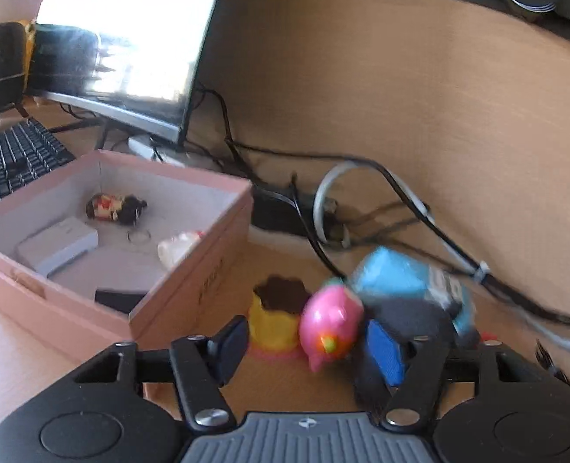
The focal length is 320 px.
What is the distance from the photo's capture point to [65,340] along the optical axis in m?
0.158

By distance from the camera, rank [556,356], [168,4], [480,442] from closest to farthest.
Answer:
[480,442], [556,356], [168,4]

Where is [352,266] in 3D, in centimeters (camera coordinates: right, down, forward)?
(6.6, 3.4, 31.3)

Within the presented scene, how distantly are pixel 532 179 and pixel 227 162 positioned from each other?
1.230ft

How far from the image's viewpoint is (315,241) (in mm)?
294

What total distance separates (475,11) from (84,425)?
37.8 cm

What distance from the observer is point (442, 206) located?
1.009ft

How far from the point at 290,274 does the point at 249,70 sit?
28.1cm

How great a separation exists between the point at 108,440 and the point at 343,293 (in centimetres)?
16.2

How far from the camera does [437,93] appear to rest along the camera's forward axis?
0.276 m

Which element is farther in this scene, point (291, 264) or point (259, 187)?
point (259, 187)

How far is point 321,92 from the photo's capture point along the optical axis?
352 millimetres

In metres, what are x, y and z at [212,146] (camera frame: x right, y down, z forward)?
(-0.108, -0.127, 0.466)

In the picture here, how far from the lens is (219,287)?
0.264m

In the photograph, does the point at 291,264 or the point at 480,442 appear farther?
the point at 291,264

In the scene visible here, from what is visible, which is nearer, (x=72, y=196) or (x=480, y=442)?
(x=480, y=442)

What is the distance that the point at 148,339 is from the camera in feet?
0.507

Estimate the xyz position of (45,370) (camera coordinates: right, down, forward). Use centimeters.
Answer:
(-16.0, 8.8, 15.6)

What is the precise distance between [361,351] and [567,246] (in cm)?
24.9

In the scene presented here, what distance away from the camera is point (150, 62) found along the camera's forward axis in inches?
12.18

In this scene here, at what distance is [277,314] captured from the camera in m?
0.198

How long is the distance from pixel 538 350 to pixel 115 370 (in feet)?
1.086

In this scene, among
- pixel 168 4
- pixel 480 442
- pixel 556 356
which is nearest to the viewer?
pixel 480 442
